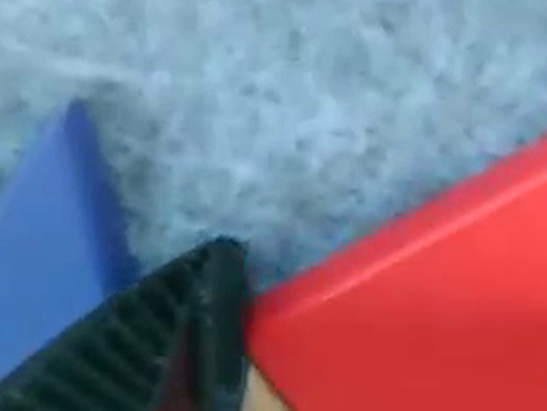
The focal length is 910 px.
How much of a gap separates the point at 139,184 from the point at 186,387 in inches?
1.00

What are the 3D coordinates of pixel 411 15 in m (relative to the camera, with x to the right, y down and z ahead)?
(0.015, -0.021, 0.100)

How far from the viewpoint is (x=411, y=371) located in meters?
0.112

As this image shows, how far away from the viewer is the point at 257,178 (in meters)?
0.112

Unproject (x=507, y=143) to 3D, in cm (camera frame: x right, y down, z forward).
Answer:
(2.7, -0.7, 10.7)

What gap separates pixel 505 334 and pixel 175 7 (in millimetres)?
54

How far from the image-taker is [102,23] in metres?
0.104

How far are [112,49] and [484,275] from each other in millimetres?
50

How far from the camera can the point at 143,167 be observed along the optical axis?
0.113 metres

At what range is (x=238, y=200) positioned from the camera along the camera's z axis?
114 millimetres

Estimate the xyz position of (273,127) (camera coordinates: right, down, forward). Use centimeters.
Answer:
(0.0, -0.9, 10.8)

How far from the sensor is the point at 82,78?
108 mm

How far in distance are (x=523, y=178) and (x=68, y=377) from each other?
5.2 cm

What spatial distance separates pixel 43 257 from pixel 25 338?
0.47 inches

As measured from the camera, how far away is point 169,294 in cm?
10.7

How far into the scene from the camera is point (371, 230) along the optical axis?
11.4 centimetres

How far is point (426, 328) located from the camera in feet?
0.358
